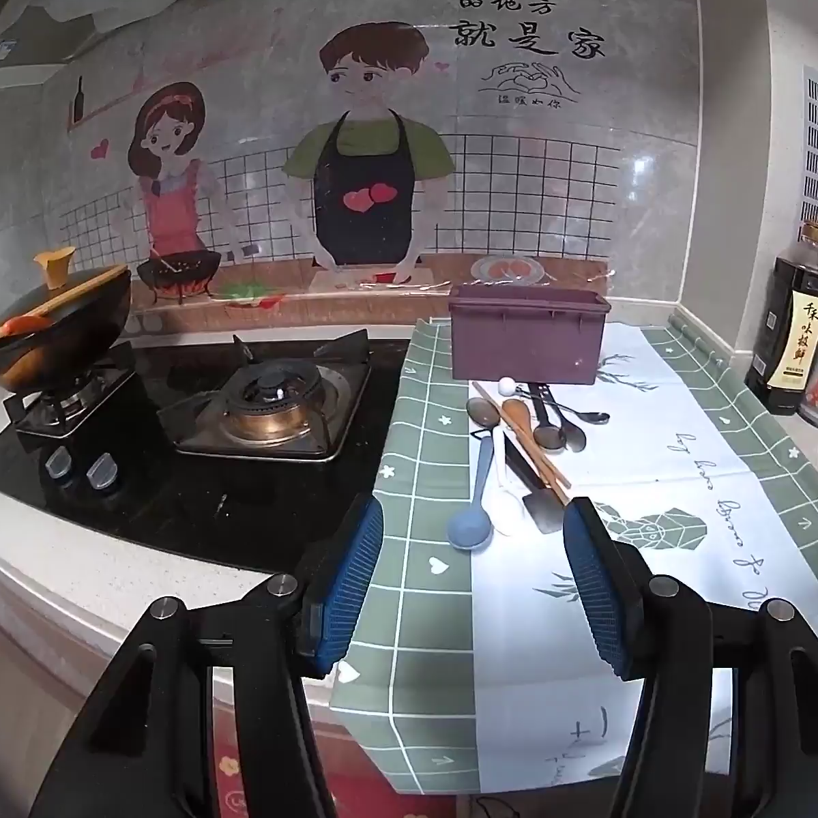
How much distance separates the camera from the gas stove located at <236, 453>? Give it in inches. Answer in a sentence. The distance between the lens and the gas stove located at <236, 453> is 14.9 inches.
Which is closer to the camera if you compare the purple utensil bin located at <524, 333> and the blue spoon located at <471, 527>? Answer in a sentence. Of the purple utensil bin located at <524, 333> and the blue spoon located at <471, 527>, nearest the camera position is the blue spoon.
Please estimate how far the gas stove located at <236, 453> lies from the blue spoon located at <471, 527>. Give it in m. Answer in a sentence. Between the gas stove located at <236, 453> and the blue spoon located at <471, 527>, the distance is 0.251 meters.
